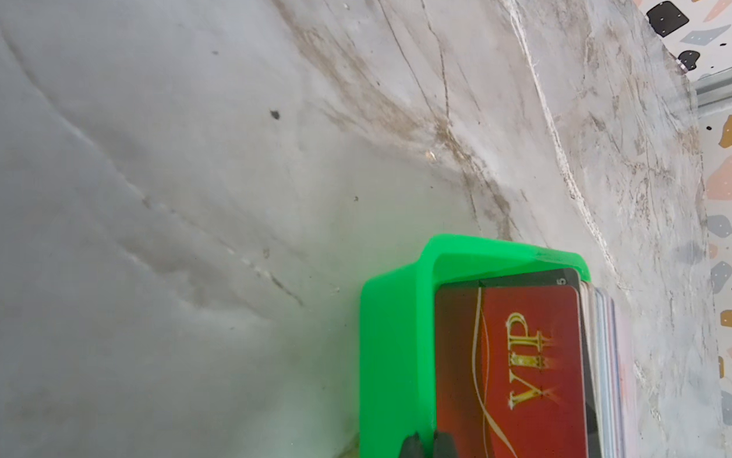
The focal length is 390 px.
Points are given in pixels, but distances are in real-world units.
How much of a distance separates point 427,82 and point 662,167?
12.33 inches

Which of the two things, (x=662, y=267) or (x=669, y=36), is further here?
(x=669, y=36)

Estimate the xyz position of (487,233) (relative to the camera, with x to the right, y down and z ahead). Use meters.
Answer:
(0.057, 0.003, 0.176)

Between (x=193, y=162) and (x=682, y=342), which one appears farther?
(x=682, y=342)

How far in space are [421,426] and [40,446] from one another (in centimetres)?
7.7

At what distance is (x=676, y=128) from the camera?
37.9 centimetres

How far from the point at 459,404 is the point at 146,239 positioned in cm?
10.8

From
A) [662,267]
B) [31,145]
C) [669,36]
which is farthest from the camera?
[669,36]

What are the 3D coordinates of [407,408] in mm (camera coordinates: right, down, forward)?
(11, 42, 97)

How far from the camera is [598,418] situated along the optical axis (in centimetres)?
10.8

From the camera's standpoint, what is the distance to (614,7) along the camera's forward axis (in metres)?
0.30

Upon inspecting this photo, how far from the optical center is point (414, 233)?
0.15m

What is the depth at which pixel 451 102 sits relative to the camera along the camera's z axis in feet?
0.56

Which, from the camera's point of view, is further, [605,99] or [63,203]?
[605,99]

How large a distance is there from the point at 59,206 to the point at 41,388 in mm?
35

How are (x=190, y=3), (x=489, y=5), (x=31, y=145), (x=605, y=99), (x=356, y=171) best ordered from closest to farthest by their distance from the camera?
(x=31, y=145)
(x=190, y=3)
(x=356, y=171)
(x=489, y=5)
(x=605, y=99)

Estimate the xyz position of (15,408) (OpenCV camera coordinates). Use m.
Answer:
(-0.067, 0.033, 0.087)

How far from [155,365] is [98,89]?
2.39 inches

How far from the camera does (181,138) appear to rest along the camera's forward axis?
0.359ft

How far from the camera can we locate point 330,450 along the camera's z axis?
0.398 ft

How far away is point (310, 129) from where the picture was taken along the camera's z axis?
0.428ft

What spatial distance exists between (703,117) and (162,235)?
672 millimetres

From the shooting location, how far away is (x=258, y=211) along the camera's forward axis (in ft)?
0.39
